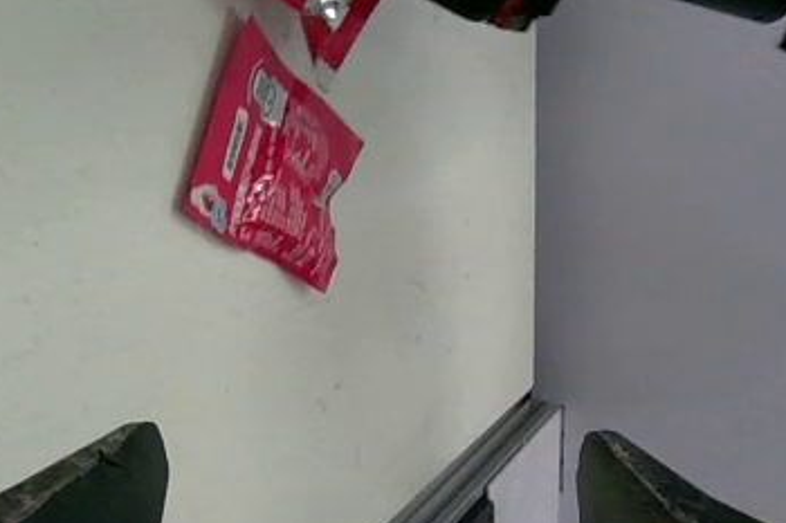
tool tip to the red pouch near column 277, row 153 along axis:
232 millimeters.
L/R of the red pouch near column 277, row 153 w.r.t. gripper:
Left.
